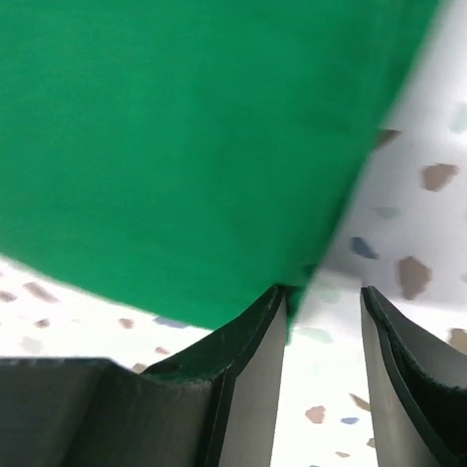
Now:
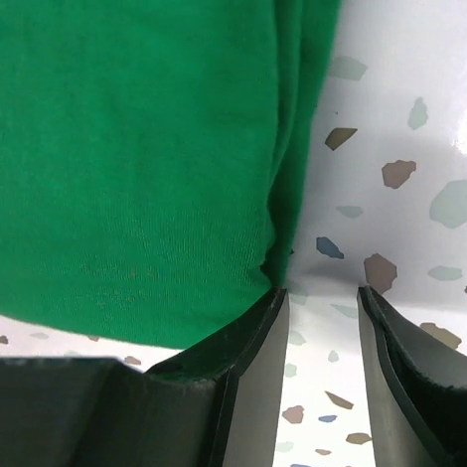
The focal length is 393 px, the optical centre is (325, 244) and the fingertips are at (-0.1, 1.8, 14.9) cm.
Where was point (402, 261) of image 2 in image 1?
[435, 265]
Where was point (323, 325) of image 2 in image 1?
[352, 325]
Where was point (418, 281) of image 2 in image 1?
[450, 286]
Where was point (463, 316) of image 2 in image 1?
out of view
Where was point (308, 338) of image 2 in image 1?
[336, 337]
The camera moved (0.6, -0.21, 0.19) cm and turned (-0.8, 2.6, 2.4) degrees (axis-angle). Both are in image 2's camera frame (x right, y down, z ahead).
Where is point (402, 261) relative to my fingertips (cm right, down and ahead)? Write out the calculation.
Match in image 1: (435, 265)
Lens distortion: small
Corrected for the turn = (435, 265) rotated by (0.8, -2.6, -2.4) degrees = (417, 255)
Shift in x = 417 - 402 = 15 px
Pixels from centre = 417 - 325 = 92 px
Depth = (focal length · move right - pixels from centre · move ahead) / shift = (393 · 0.6 - 92 · 0.19) / 15 = (235.8 - 17.48) / 15 = 218.32 / 15 = 14.6 cm
Right of the camera = (x - centre x) · depth / focal length = (402 - 325) · 14.6 / 393 = 2.9 cm
Down from the camera = (y - centre y) · depth / focal length = (261 - 244) · 14.6 / 393 = 0.6 cm
From the fingertips = (right, down, depth) - fingertips = (2.9, 0.6, 14.6) - (-0.1, 1.8, 14.9) = (3.0, -1.2, -0.3) cm
Between the fingers? maybe
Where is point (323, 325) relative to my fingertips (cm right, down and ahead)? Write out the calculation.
Match in image 1: (352, 325)
Lens distortion: small
Corrected for the turn = (352, 325) rotated by (0.8, -2.6, -2.4) degrees = (337, 318)
Shift in x = 337 - 323 = 14 px
Pixels from centre = 337 - 325 = 12 px
Depth = (focal length · move right - pixels from centre · move ahead) / shift = (393 · 0.6 - 12 · 0.19) / 14 = (235.8 - 2.28) / 14 = 233.52 / 14 = 16.7 cm
Right of the camera = (x - centre x) · depth / focal length = (323 - 325) · 16.7 / 393 = -0.1 cm
Down from the camera = (y - centre y) · depth / focal length = (325 - 244) · 16.7 / 393 = 3.4 cm
From the fingertips = (right, down, depth) - fingertips = (-0.1, 3.4, 16.7) - (-0.1, 1.8, 14.9) = (0.0, 1.6, 1.8) cm
Between the fingers? no
